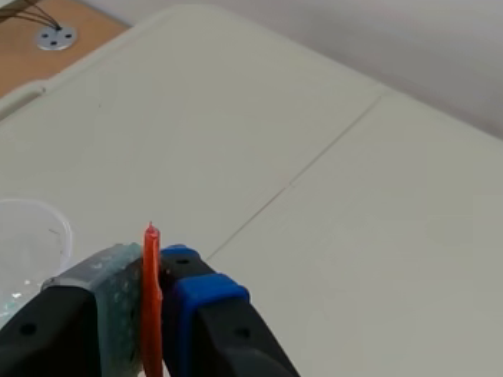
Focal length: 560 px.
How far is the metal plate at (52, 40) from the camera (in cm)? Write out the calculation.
Physical size ≈ 6.9 cm
Edges: (37, 37), (76, 37)
Size in pixels = 76 - 37 = 39 px
Depth = focal length × physical size / size in pixels = 560 × 6.9 / 39 = 99.1 cm
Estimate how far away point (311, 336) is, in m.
0.398
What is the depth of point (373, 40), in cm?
67.7
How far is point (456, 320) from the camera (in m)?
0.400
